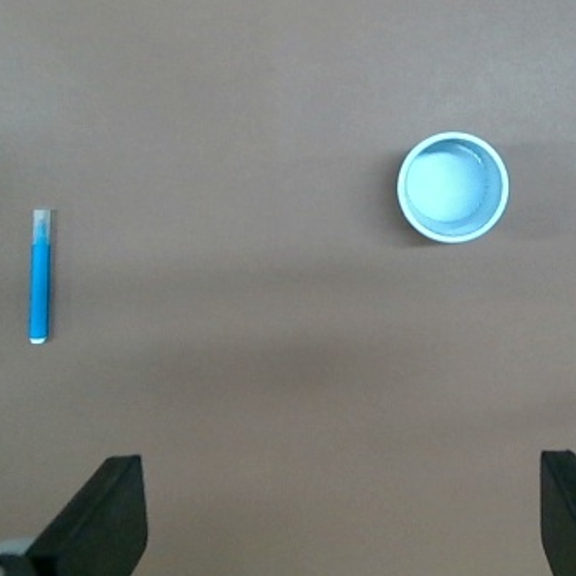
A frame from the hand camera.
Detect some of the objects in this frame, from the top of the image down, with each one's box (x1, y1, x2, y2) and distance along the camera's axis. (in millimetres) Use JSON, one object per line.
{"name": "light blue cup", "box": [397, 132, 508, 243], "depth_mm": 629}
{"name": "blue marker", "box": [28, 210, 52, 344], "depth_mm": 648}

